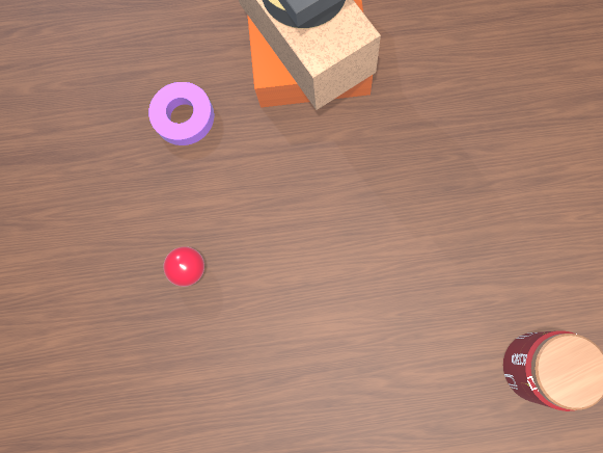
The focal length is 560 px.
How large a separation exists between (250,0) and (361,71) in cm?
13.5

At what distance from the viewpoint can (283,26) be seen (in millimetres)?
547

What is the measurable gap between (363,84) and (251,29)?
14.1 cm

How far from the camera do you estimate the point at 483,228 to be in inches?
24.56

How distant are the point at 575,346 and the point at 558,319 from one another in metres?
0.107

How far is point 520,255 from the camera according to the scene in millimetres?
615

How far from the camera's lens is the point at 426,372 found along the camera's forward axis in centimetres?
59.7

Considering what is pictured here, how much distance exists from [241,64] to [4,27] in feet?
0.987

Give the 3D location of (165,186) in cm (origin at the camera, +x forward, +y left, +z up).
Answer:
(65.9, 15.6, 4.6)

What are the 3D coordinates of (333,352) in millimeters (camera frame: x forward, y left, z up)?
(608, -35, -135)

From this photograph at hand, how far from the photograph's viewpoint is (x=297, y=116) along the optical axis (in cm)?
66.6

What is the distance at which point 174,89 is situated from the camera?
0.662 m

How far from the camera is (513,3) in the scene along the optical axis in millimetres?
677

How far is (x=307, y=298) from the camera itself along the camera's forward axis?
621mm
